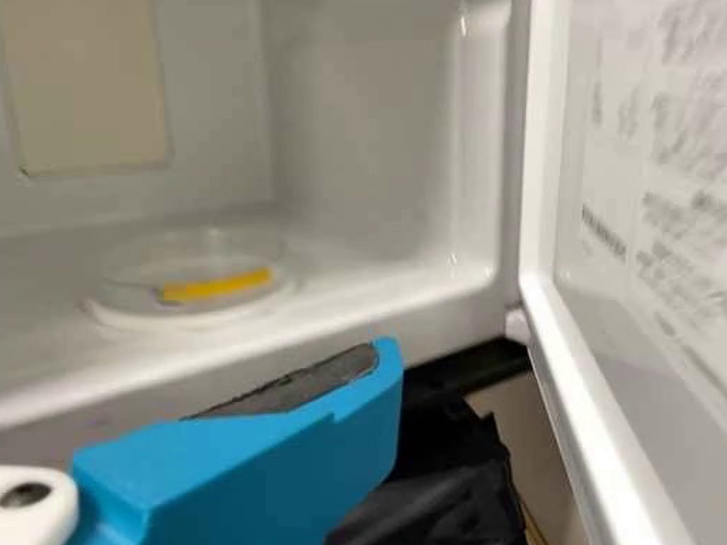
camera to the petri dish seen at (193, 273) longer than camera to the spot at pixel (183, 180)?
No.

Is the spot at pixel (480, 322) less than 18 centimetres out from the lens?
No.

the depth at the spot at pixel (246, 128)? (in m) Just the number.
0.49

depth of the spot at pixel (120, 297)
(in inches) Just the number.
14

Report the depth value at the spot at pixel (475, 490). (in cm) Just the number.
30

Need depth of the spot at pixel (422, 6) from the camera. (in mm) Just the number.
343

